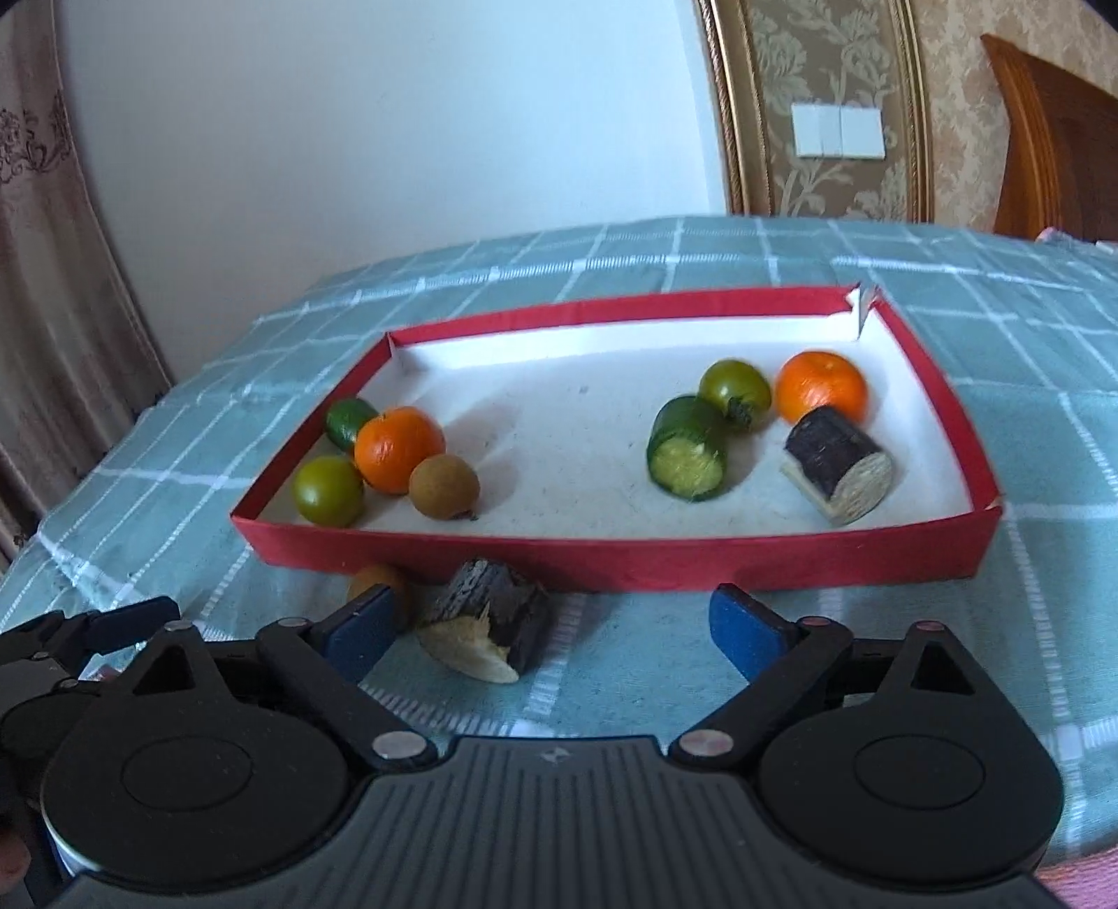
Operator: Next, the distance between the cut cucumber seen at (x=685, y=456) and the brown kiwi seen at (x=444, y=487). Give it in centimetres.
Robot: 9.8 cm
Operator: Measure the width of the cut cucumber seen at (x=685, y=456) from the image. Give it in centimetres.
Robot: 3.1 cm
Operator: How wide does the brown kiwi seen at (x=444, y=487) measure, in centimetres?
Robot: 3.0 cm
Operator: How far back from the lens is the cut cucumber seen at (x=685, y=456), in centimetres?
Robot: 19.8 cm
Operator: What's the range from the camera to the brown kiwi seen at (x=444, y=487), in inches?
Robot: 8.4 in
